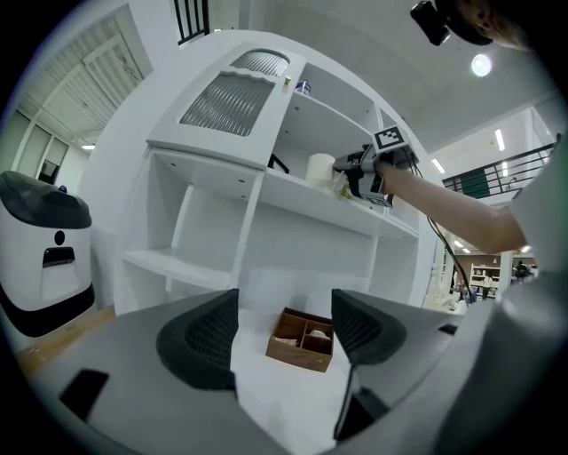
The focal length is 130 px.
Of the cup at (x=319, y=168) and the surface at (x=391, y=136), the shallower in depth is the surface at (x=391, y=136).
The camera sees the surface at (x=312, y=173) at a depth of 35.6 cm.
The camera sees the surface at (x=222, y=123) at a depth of 24.2 cm.
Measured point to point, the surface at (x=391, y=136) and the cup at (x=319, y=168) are 19.2 cm apart.
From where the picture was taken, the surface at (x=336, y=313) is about 8.1 cm away.
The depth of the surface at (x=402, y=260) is 50.5 cm.
